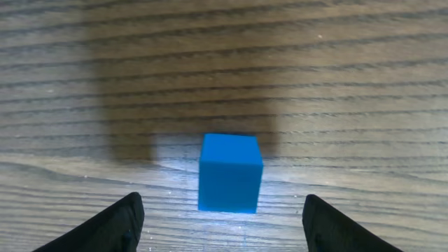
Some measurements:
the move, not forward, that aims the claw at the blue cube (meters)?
0.003 right / 0.010 up
